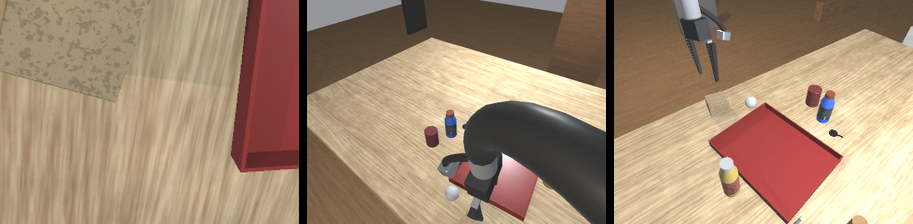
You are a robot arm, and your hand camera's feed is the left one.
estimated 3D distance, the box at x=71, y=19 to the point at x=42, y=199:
6 inches.
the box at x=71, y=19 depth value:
8 inches.
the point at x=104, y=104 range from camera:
11 inches.
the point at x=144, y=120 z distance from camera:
11 inches.
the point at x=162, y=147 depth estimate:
11 inches.
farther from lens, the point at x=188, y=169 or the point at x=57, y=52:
The point at x=188, y=169.
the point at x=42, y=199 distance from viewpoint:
12 inches.
